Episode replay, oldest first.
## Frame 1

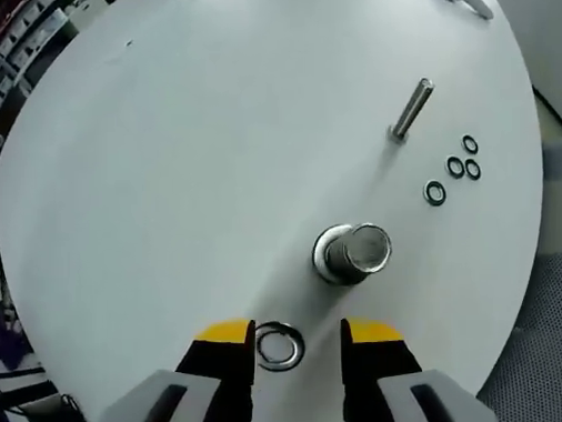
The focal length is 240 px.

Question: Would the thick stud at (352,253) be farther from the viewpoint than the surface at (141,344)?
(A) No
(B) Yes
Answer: (A) No

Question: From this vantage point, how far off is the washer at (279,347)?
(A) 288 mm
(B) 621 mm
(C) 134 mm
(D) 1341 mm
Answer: (C) 134 mm

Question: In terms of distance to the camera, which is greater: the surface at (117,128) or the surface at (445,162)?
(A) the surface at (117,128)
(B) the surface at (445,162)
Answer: (A) the surface at (117,128)

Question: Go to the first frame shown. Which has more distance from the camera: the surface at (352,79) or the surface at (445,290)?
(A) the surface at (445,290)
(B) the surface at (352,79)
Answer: (B) the surface at (352,79)

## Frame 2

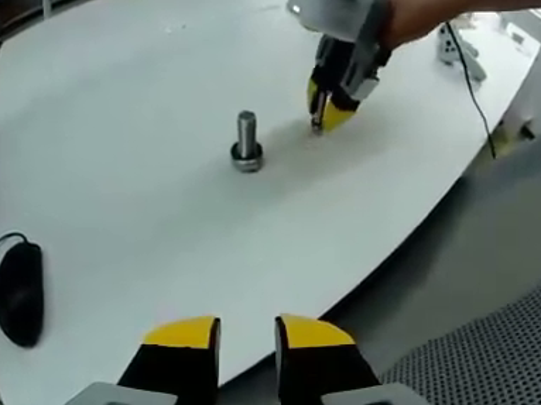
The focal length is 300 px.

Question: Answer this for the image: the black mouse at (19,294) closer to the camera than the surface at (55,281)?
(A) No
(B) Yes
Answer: (B) Yes

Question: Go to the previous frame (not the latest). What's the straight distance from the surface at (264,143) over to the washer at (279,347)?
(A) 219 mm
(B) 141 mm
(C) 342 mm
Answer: (B) 141 mm

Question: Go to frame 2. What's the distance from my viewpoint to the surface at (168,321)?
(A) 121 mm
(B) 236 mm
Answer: (B) 236 mm

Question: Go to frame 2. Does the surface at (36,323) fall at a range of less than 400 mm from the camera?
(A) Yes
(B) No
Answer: (A) Yes

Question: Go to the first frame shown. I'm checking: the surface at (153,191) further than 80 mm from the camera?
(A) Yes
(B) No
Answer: (A) Yes

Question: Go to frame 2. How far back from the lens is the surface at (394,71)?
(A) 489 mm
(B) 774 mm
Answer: (A) 489 mm

